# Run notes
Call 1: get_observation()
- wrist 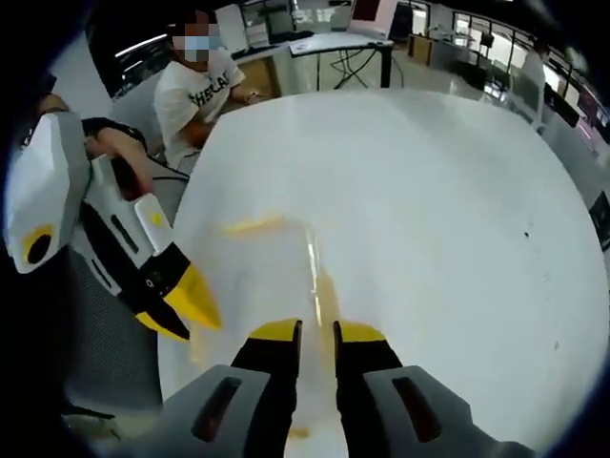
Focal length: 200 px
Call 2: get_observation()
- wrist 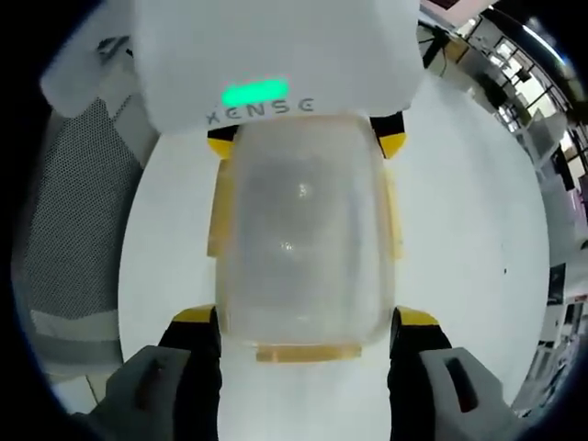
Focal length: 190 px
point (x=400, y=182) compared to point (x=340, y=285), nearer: point (x=340, y=285)
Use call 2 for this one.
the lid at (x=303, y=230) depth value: 4.2 inches
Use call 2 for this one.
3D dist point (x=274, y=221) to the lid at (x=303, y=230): 0.7 inches
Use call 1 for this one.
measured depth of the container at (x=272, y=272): 8.9 inches
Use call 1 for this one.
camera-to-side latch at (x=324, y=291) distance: 8.2 inches
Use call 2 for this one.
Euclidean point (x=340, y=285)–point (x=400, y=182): 6.4 inches
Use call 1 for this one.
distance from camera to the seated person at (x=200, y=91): 20.6 inches
